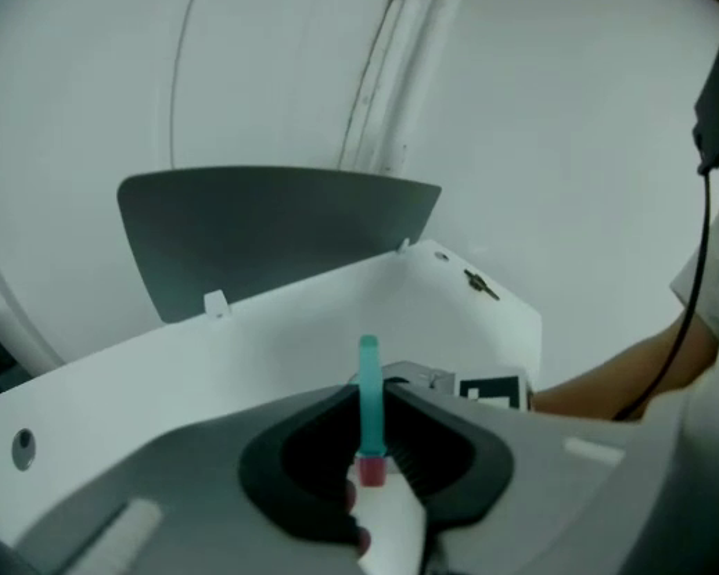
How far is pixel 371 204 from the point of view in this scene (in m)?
0.450

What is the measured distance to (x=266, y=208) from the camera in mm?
281

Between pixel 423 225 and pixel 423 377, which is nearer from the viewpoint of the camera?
pixel 423 377

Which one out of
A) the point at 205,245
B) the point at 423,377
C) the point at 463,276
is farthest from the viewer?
the point at 463,276

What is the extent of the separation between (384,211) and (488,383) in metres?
0.448

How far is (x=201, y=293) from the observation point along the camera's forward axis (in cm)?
28.3

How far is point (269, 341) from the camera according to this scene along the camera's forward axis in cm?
33.1

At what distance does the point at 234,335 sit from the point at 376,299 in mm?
303

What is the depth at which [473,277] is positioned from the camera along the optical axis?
695 millimetres

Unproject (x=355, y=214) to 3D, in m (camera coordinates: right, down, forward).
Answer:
(-0.009, -0.159, 0.435)

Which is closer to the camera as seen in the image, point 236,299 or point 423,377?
point 423,377

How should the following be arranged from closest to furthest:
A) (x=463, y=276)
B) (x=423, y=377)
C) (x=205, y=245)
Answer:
(x=423, y=377) < (x=205, y=245) < (x=463, y=276)

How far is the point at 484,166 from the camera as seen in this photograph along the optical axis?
0.653 metres

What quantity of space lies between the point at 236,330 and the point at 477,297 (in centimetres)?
67.4

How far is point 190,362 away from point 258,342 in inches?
4.40

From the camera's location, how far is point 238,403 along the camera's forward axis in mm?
244

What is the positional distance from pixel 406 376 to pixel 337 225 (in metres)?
0.318

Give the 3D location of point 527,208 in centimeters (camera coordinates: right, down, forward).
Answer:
(61.3, -28.6, 60.9)

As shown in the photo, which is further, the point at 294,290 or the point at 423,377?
the point at 294,290

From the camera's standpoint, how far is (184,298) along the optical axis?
26.5cm

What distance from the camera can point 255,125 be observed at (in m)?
0.376

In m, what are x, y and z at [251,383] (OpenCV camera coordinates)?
(-0.157, 0.140, 0.271)

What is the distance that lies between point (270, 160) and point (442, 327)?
603 millimetres
